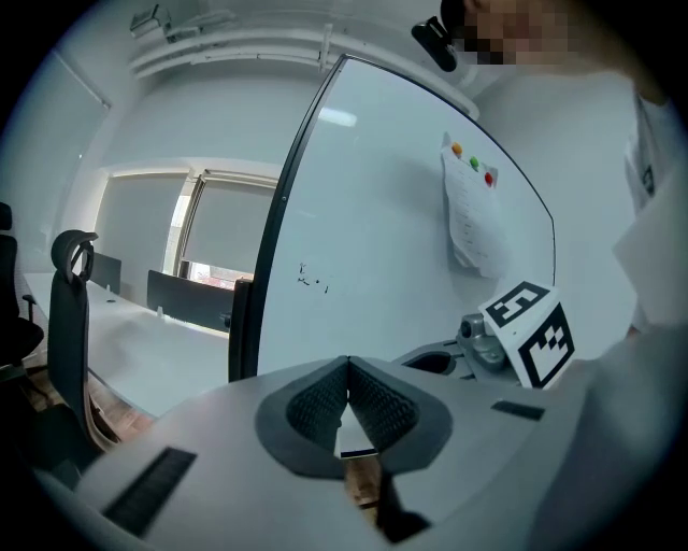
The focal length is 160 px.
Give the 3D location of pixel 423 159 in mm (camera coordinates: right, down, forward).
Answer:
(143, -213, 244)

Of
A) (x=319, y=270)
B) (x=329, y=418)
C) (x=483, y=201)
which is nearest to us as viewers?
(x=329, y=418)

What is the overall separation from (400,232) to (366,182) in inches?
3.62

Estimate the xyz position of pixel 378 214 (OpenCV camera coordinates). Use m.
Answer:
(0.050, -0.089, 0.226)

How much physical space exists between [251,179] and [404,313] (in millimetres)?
1252

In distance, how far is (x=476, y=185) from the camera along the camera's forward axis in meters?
0.280

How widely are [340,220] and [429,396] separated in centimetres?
20.8

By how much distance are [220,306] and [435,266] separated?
37.93 inches

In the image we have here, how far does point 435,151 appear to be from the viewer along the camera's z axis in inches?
9.90

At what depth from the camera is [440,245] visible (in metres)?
0.252

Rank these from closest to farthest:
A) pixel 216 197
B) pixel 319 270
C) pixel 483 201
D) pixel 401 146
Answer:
pixel 319 270 → pixel 401 146 → pixel 483 201 → pixel 216 197

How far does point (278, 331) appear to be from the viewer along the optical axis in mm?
199

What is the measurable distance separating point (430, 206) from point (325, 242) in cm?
19.2

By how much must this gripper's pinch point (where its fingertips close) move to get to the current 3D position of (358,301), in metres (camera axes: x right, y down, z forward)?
(0.011, -0.017, 0.113)

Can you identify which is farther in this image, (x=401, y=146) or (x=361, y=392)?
(x=401, y=146)

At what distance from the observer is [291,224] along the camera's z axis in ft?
0.652

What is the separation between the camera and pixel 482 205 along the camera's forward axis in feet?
0.918

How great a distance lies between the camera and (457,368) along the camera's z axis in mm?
119

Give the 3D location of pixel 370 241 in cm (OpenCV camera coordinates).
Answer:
(3.6, -4.8, 22.4)

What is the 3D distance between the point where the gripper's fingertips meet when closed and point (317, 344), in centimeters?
11.9

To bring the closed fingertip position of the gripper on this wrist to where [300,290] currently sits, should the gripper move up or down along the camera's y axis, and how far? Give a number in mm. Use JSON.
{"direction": "up", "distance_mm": 35}

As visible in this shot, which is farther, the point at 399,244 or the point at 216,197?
the point at 216,197

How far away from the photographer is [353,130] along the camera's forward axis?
214 mm

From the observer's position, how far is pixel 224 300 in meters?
0.742

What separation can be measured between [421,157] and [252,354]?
0.423m

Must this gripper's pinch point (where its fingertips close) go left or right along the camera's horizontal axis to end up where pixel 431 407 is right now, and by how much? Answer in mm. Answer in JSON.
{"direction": "right", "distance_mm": 24}
